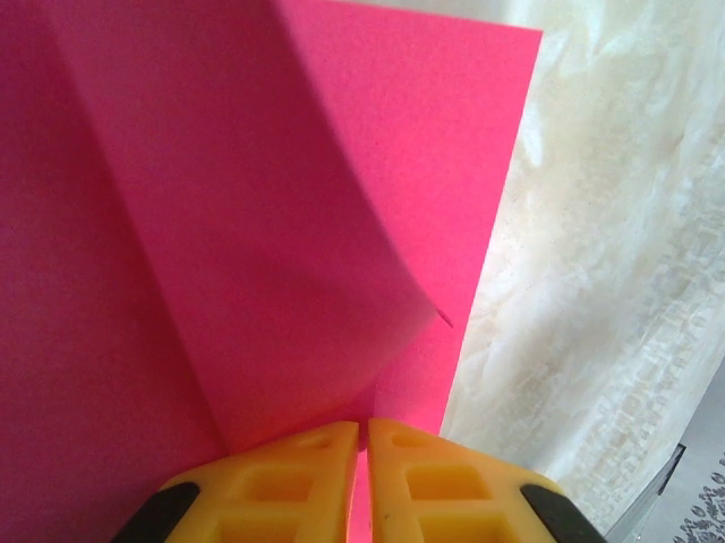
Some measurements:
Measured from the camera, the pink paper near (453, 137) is 8 cm away.
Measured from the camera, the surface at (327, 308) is 7 cm away.
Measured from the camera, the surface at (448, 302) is 9 cm away.
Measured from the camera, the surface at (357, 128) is 6 cm away.
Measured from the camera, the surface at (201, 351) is 6 cm away.
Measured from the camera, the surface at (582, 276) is 14 cm away.
